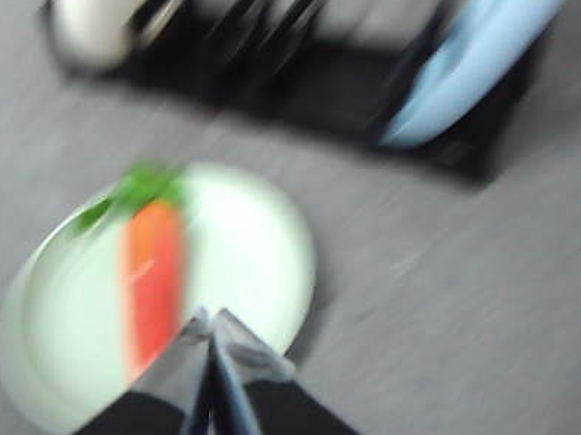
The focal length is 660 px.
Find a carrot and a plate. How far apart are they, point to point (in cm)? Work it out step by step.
Carrot: at (153, 229), depth ≈ 44.4 cm
Plate: at (249, 241), depth ≈ 46.3 cm
Difference in the image plane ≈ 6.6 cm
Depth difference = 46.3 - 44.4 = 1.9 cm
Total distance = sqrt(difference in the image plane^2 + depth difference^2) = sqrt(6.6^2 + 1.9^2) = 6.9 cm
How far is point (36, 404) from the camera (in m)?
0.419
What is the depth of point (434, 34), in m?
0.479
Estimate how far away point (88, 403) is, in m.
0.410
